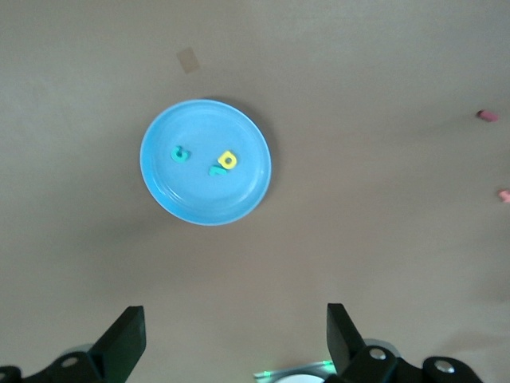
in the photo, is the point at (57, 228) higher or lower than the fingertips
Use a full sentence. The point at (57, 228) is higher in the photo.
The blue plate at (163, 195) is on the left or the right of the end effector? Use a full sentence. Relative to my fingers, the blue plate at (163, 195) is on my left.
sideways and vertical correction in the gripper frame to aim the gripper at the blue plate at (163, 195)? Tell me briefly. Move 0.140 metres to the left and 0.032 metres up.
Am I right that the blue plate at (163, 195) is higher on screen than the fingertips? Yes.
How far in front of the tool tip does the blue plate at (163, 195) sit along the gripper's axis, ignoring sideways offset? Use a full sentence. The forward distance from the fingertips along the gripper's axis to the blue plate at (163, 195) is 0.334 metres.
